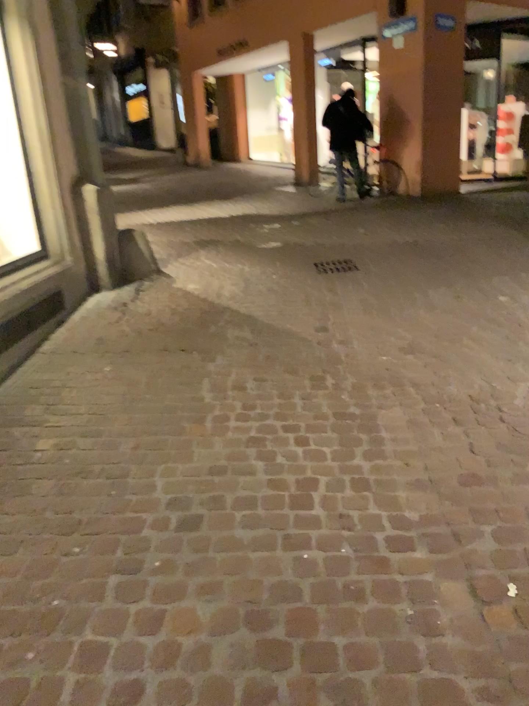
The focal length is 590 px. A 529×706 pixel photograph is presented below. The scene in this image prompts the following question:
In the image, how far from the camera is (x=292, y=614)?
5.37 ft

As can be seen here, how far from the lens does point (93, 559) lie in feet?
6.15

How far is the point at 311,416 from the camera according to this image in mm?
2682

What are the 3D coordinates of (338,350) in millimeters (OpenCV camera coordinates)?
(438, 29, 3393)

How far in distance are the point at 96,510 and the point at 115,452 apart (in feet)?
1.26

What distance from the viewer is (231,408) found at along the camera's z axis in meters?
2.79

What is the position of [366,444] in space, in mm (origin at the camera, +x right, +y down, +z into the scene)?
(431, 413, 2447)

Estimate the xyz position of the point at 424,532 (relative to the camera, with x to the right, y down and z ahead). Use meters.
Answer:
(0.53, 0.61, 1.92)

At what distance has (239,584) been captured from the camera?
1754mm

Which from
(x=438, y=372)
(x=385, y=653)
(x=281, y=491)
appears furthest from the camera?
(x=438, y=372)

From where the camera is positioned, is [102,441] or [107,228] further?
[107,228]

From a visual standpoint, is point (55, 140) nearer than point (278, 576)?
No

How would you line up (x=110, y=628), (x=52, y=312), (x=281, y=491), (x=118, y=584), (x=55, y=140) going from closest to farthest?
1. (x=110, y=628)
2. (x=118, y=584)
3. (x=281, y=491)
4. (x=52, y=312)
5. (x=55, y=140)

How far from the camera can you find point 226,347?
3.54 m

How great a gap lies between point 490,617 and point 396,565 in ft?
0.97

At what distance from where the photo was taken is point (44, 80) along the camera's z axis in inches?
164

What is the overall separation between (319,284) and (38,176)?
7.36 ft

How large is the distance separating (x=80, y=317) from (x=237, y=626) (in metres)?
3.06

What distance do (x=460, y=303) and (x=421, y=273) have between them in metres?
0.81

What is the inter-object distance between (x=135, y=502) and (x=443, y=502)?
111 centimetres

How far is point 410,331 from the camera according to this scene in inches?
142

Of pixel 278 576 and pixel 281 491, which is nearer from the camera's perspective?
pixel 278 576

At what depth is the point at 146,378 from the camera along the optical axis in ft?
10.4
